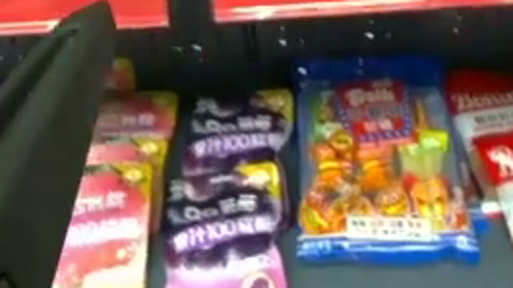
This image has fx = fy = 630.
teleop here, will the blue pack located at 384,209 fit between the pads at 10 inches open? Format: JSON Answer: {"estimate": true}
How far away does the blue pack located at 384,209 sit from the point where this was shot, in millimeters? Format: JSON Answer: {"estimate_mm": 579}
